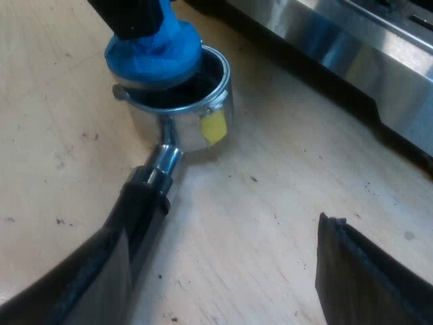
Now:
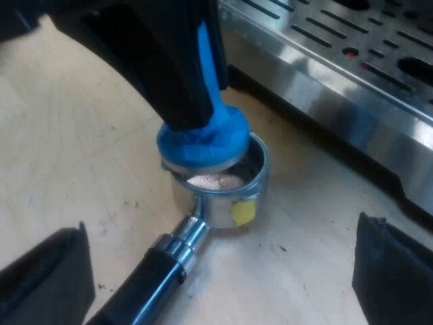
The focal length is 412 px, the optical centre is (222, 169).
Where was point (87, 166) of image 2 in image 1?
[40, 97]
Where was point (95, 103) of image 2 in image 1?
[47, 28]
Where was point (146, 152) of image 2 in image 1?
[106, 81]
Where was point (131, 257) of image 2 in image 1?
[92, 191]
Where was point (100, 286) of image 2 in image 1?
[58, 221]
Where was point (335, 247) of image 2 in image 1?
[307, 176]
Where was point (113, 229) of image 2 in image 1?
[71, 162]
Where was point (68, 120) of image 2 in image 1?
[17, 46]
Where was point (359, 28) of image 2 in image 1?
out of view
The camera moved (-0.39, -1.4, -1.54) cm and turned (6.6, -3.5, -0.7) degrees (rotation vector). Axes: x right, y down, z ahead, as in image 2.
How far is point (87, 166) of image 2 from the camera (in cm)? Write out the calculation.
Same point in image 1: (40, 97)
Lens distortion: small
With the camera's turn undone = (40, 97) rotated by (-6.6, 3.5, 0.7) degrees = (72, 144)
Parallax in y = 144 - 166 = -22 px
Pixels from centre = 144 - 169 = -25 px
Depth = (focal length * move down - pixels from centre * move ahead) / parallax = (412 * (-1.4) - (-25) * (-1.54)) / (-22) = (-576.8 - 38.5) / (-22) = -615.3 / (-22) = 28.0 cm
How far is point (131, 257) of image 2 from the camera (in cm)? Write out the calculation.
Same point in image 1: (92, 191)
Lens distortion: small
With the camera's turn undone = (92, 191) rotated by (-6.6, 3.5, 0.7) degrees = (117, 237)
Parallax in y = 237 - 257 = -20 px
Pixels from centre = 237 - 169 = 68 px
Depth = (focal length * move down - pixels from centre * move ahead) / parallax = (412 * (-1.4) - 68 * (-1.54)) / (-20) = (-576.8 - (-104.72)) / (-20) = -472.08 / (-20) = 23.6 cm
